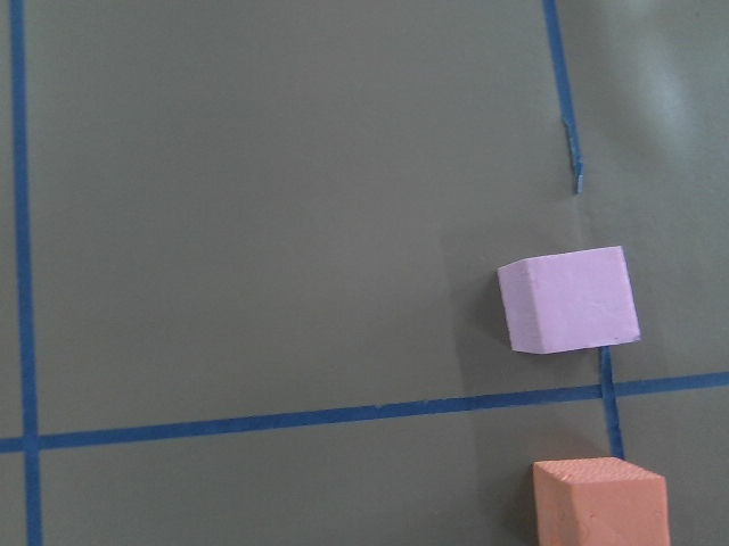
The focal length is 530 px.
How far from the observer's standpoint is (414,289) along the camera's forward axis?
38.1 centimetres

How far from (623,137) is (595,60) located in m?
0.064

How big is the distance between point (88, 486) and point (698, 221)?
476 millimetres

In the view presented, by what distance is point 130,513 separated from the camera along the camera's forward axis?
0.354m

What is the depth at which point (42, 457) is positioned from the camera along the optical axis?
0.354 meters

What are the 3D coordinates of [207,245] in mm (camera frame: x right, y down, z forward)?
(-111, -21, 376)

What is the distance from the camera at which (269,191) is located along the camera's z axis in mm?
383

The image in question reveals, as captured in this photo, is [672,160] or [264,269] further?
[672,160]

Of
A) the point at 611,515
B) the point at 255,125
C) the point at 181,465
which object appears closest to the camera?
the point at 611,515

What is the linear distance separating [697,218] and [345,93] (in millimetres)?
281

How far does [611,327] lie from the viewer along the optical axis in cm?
32.4

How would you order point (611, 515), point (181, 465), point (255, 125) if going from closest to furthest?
1. point (611, 515)
2. point (181, 465)
3. point (255, 125)

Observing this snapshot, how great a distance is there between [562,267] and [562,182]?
0.322ft

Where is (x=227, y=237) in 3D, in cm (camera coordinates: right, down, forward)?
(-9.8, -2.7, 37.8)

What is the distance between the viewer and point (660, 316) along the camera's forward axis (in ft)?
1.273

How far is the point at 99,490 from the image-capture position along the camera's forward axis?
35.4cm

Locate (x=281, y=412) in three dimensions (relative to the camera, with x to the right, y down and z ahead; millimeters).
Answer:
(-57, 95, 366)

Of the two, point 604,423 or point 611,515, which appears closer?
point 611,515

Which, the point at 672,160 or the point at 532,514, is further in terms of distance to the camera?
the point at 672,160

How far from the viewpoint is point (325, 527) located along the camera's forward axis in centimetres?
35.9

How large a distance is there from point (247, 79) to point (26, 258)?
0.202 m

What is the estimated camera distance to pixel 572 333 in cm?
32.3

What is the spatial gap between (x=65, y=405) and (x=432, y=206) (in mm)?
290
